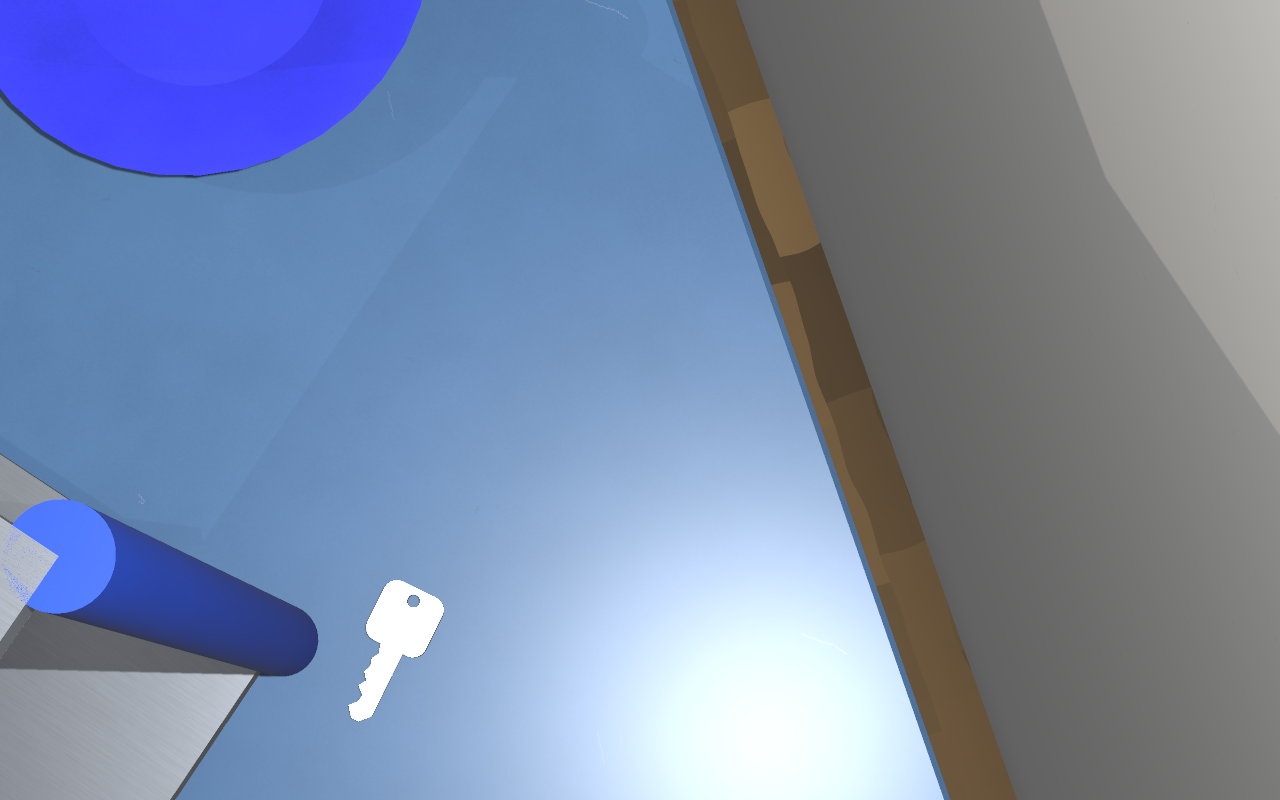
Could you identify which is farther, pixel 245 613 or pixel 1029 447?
pixel 1029 447

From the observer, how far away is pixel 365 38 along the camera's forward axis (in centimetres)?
75.8

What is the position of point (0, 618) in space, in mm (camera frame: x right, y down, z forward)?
(-122, 42, 467)

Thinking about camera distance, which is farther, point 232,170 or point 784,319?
point 784,319

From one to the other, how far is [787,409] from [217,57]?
210mm

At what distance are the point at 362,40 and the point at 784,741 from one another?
9.89 inches

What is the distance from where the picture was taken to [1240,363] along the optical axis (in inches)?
30.66

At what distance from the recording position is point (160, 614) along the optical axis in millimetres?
523

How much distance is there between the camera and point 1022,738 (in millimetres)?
1489

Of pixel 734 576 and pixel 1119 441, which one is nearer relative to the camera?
pixel 734 576

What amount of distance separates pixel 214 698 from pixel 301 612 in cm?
3.8

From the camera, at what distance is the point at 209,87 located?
76.6 cm

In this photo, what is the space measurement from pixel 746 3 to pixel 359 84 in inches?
35.91

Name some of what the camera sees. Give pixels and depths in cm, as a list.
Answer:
- key [395,639]: 74.1 cm

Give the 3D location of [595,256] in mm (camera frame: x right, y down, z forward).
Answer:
(-14, -45, 761)

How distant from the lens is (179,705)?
2.405 ft

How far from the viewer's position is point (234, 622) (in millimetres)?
602

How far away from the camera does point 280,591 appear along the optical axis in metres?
0.746
